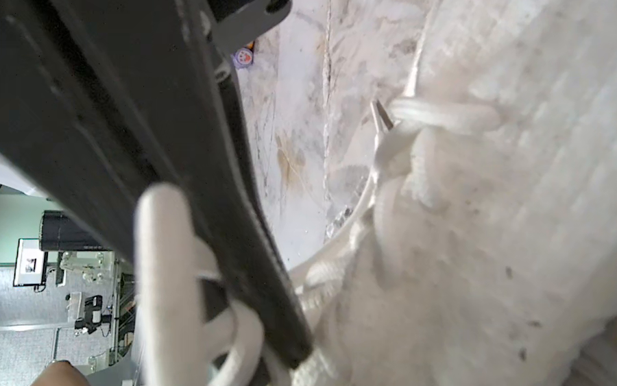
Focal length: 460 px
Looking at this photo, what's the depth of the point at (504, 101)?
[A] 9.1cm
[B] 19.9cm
A
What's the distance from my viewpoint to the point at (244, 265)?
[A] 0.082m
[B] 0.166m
A
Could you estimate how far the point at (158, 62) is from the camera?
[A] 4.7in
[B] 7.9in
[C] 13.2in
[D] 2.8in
D
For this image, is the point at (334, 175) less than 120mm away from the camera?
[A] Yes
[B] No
B
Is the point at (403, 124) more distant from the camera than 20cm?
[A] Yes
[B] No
B
